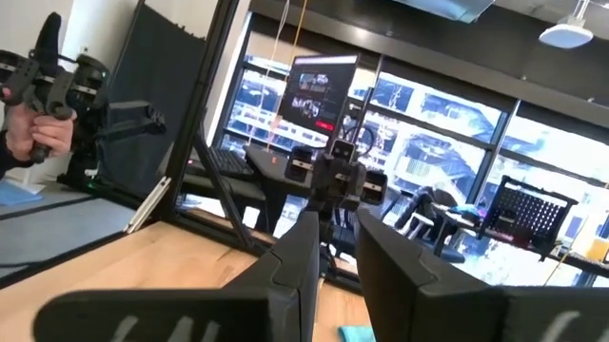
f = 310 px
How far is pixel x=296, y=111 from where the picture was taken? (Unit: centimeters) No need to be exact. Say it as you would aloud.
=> One hundred forty-seven centimetres.
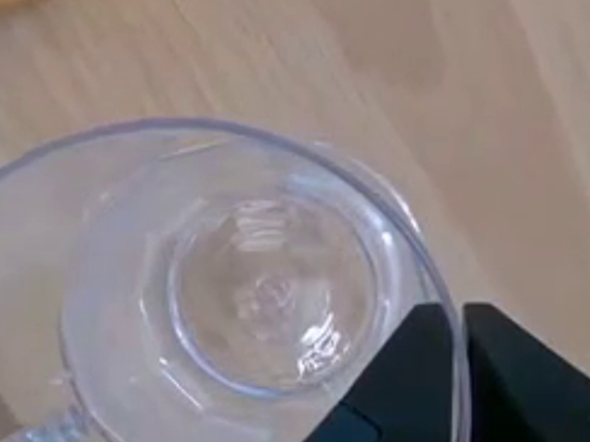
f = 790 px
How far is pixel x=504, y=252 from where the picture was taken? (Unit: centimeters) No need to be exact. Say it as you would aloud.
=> Nineteen centimetres.
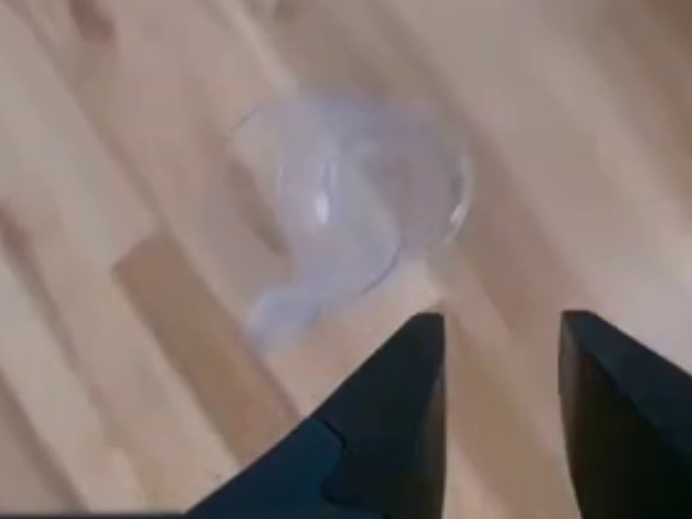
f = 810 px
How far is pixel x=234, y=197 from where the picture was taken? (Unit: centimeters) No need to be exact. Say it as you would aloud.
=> Thirty-six centimetres.
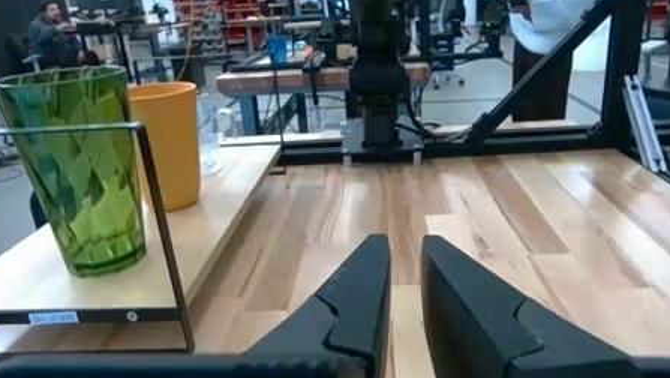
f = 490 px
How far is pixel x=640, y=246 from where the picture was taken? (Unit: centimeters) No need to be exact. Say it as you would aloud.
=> Forty-six centimetres.
